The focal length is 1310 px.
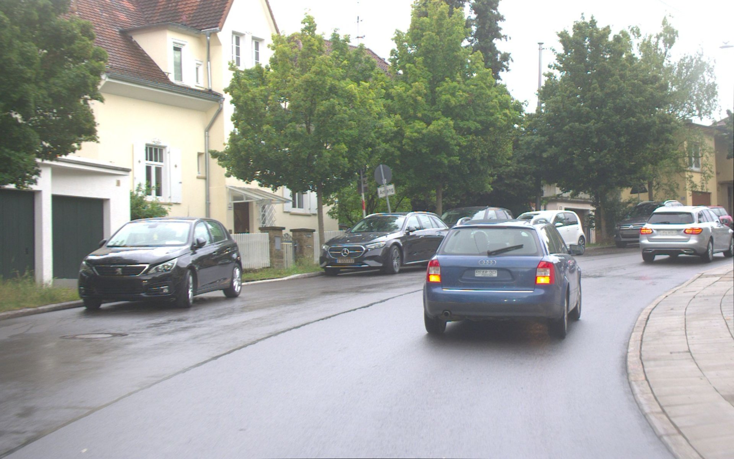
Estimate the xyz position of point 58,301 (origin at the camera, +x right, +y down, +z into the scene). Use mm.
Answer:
(-4980, 1237, 21334)

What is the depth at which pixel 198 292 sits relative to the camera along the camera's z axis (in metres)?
21.1

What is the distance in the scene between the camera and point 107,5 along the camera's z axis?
40298 mm

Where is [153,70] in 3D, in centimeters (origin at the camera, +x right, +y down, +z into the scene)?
(-616, -446, 3815)

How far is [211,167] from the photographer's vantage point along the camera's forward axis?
133ft

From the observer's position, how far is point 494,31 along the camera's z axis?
2044 inches

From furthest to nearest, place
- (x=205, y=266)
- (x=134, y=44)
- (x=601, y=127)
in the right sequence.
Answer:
(x=601, y=127), (x=134, y=44), (x=205, y=266)

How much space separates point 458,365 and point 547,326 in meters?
2.10

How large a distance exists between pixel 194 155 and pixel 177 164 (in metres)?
0.79

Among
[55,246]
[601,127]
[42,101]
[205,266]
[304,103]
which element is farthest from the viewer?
[601,127]

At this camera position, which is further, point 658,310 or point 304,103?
point 304,103

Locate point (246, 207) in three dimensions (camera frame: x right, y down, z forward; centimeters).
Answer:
(-366, -55, 4059)

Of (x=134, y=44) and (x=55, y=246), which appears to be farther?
(x=134, y=44)

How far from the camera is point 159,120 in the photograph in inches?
1500

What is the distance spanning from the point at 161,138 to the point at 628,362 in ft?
85.6

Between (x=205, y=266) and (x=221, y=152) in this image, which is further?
(x=221, y=152)

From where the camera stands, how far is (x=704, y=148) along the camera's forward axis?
63.3m

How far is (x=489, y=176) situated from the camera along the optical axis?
1646 inches

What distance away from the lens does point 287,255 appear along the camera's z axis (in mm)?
39029

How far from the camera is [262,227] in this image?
136 feet

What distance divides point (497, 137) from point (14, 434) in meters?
32.3

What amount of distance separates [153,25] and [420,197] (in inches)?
433

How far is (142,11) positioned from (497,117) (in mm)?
11827
